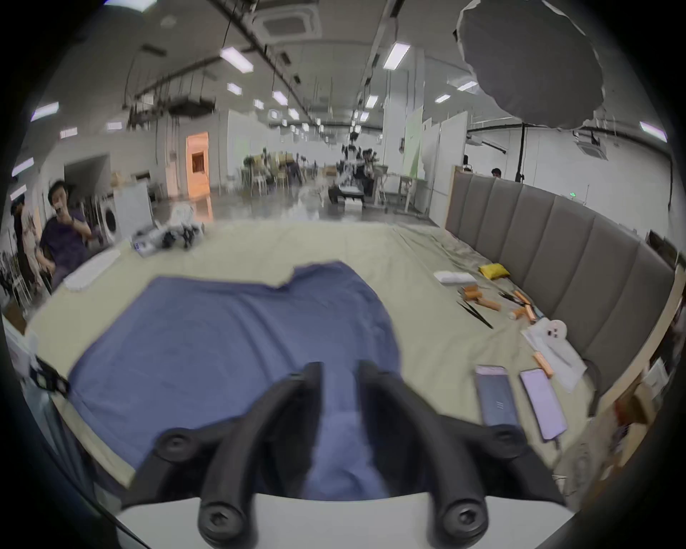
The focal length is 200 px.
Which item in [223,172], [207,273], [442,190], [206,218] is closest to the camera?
[207,273]

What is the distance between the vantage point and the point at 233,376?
26.1cm

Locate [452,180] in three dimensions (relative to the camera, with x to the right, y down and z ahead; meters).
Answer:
(0.600, -0.521, 0.939)

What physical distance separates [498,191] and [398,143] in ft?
17.42

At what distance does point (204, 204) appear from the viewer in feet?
13.23

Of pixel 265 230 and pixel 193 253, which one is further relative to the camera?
pixel 265 230

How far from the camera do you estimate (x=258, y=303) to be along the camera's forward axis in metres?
0.42

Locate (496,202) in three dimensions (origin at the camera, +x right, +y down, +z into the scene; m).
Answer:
(0.617, -0.294, 0.630)

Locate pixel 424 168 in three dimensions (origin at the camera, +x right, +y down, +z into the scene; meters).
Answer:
(1.521, -2.011, 3.288)

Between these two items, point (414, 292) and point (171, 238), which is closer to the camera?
point (414, 292)

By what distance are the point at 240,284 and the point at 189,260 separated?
297 mm

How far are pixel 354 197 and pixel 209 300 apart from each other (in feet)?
12.11

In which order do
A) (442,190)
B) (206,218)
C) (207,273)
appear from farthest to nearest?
(206,218) > (442,190) > (207,273)

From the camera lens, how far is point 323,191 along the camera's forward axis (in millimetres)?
5086

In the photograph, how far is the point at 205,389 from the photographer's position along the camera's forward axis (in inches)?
9.06

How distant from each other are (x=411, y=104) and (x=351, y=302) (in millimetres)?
6349

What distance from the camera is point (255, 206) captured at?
11.989 feet

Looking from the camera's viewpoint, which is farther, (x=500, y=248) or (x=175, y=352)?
(x=500, y=248)

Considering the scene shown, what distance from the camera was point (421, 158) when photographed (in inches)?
130.01

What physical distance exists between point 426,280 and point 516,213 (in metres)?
0.45

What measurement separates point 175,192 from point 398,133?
24.267 ft

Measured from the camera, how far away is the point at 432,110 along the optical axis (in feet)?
15.72

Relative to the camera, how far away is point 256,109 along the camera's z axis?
505.2 cm
